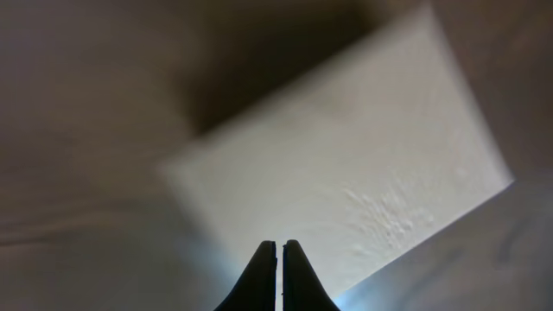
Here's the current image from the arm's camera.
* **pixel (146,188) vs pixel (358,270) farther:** Pixel (146,188)
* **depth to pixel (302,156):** 18.4 cm
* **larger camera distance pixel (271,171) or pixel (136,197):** Pixel (136,197)
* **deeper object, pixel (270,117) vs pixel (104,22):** Pixel (104,22)
